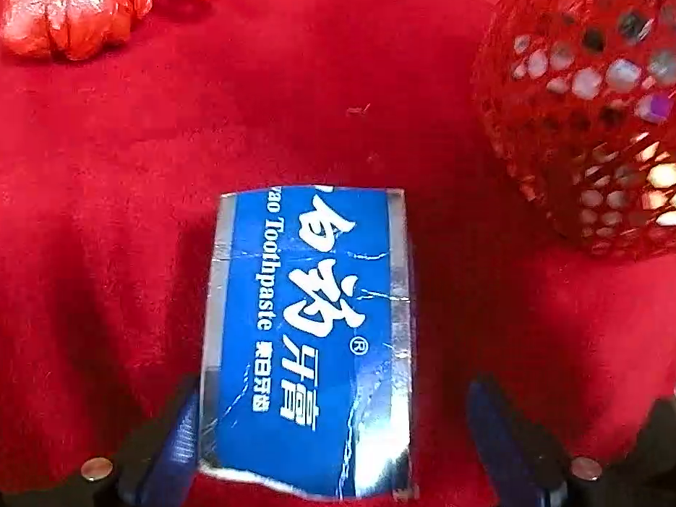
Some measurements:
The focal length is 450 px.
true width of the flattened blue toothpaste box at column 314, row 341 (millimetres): 55
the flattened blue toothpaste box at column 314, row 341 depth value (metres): 0.111
